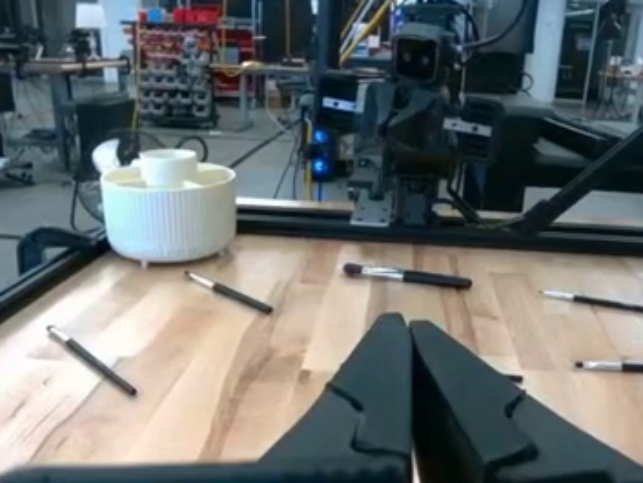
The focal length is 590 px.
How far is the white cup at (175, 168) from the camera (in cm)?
53.5
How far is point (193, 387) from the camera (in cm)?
35.5
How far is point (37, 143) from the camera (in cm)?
353.8
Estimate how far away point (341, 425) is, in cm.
6.6
